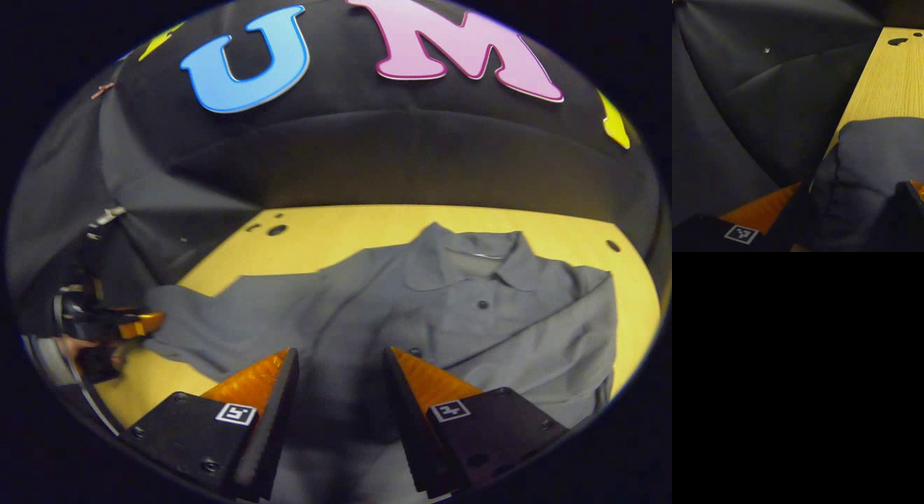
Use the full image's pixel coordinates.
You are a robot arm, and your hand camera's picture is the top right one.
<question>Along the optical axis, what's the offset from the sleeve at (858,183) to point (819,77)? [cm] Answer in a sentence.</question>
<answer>The distance from the camera to point (819,77) exceeds that to the sleeve at (858,183) by 30.7 cm.</answer>
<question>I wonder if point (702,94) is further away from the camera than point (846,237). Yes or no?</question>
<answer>Yes</answer>
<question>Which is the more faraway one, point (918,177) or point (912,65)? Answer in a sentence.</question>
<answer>Seen from the camera, of point (918,177) and point (912,65) the further one is point (912,65).</answer>
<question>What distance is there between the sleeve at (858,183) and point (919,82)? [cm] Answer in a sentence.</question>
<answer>The vector from the sleeve at (858,183) to point (919,82) has a length of 21.7 cm.</answer>
